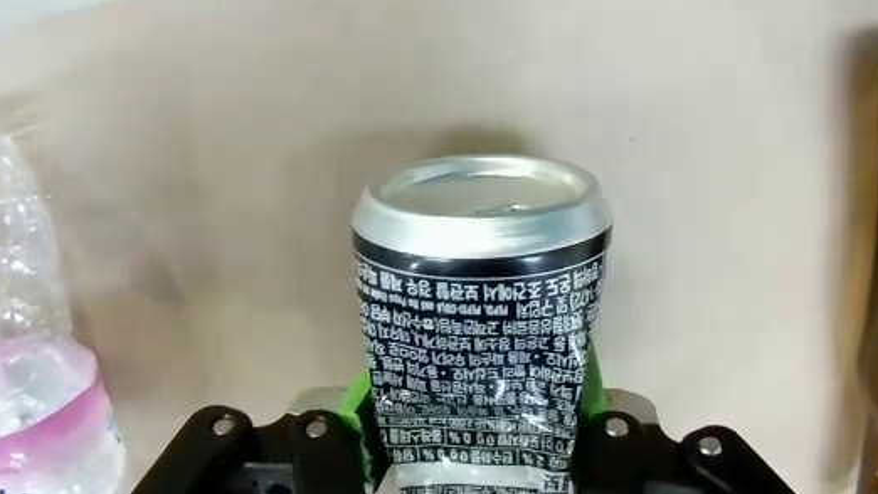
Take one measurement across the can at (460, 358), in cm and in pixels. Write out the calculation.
True size: about 3.8 cm
Opposite edges: (369, 363), (588, 353)
Apparent size = sqrt((588 - 369)^2 + (363 - 353)^2) = 219 px
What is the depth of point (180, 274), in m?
0.14
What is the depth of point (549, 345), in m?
0.10
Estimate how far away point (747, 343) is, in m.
0.17
